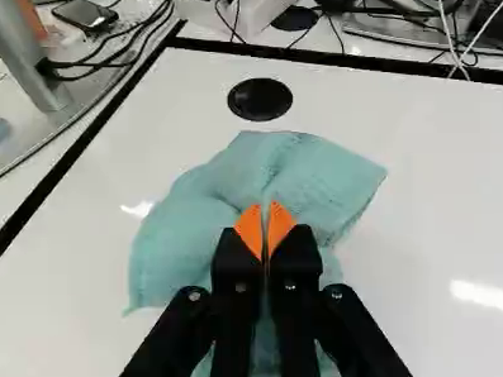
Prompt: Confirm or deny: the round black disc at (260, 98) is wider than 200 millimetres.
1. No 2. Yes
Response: 1

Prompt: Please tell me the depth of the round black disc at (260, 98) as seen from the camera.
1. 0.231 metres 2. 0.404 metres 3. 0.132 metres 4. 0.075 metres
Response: 2

